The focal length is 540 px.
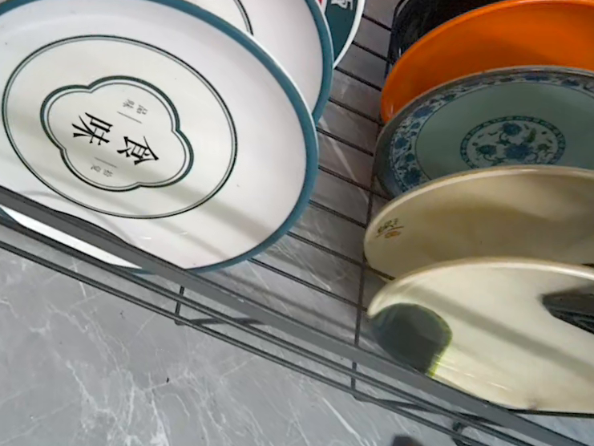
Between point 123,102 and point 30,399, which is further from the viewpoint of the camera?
point 30,399

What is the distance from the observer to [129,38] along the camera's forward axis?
0.206 meters

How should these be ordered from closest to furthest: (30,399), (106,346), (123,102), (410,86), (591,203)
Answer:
(123,102) → (30,399) → (106,346) → (591,203) → (410,86)

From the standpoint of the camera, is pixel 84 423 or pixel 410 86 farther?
pixel 410 86

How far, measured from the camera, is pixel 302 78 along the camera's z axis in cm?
26.3

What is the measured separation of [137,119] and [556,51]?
0.858 ft

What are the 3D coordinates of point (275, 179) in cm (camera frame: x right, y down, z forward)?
(-1.2, -2.0, 26.2)

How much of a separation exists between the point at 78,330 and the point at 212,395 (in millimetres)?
90

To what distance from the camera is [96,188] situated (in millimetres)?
274

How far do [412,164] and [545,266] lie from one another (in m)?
0.129

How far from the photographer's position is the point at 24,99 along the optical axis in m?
0.228

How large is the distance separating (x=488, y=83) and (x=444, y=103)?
0.084 ft

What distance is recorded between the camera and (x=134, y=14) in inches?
7.78

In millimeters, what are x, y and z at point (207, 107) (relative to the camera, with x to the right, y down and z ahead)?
(-40, -48, 234)

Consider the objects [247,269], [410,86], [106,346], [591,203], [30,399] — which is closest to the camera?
[30,399]

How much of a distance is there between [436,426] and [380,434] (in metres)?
0.043

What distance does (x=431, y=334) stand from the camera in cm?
36.3

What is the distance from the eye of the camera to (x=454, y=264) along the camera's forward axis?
32.0 centimetres

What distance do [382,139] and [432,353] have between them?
126 millimetres

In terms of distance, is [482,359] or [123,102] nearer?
[123,102]

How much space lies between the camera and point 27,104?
23.0 centimetres

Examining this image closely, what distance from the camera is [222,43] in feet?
0.686

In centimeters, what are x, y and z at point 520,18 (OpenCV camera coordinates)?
(12.1, -11.2, 35.8)
